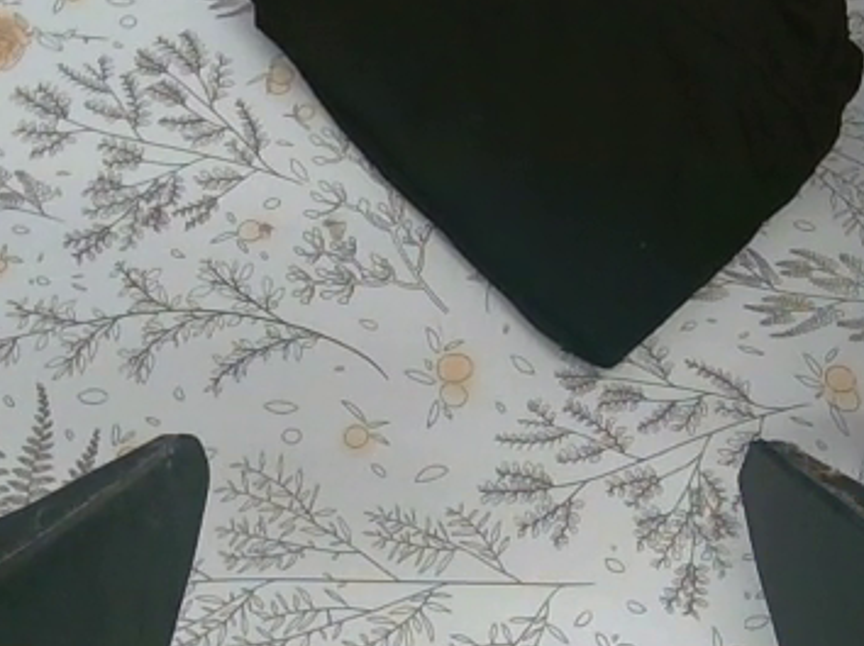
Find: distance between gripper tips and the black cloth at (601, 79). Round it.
25 cm
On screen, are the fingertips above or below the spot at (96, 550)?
above
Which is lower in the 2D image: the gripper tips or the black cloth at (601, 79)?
the gripper tips
